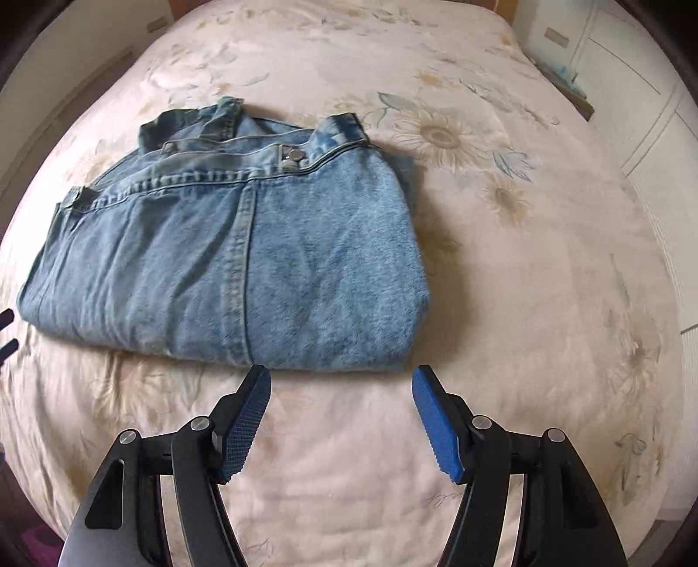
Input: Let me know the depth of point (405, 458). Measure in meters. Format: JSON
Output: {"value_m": 0.157}
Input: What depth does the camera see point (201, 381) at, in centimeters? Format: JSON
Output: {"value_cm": 18.9}
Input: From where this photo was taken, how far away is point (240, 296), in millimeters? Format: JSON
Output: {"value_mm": 167}
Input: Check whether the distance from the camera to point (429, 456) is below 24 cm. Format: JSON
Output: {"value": true}
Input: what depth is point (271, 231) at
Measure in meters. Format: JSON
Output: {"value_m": 0.201}
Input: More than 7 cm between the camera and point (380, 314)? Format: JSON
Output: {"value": true}
